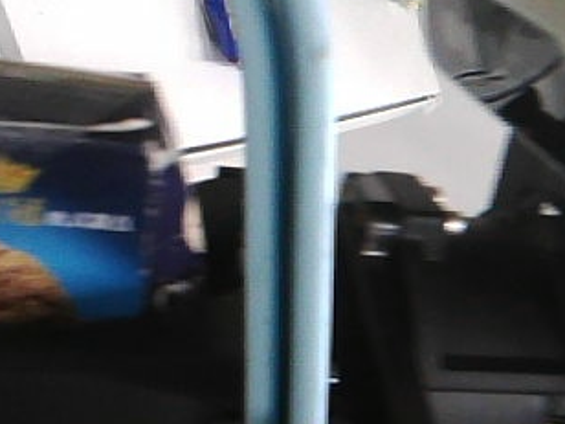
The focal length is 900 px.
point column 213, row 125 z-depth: 723 mm
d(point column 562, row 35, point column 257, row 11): 76 mm
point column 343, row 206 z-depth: 196 mm
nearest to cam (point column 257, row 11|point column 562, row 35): Point column 257, row 11
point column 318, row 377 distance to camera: 103 mm
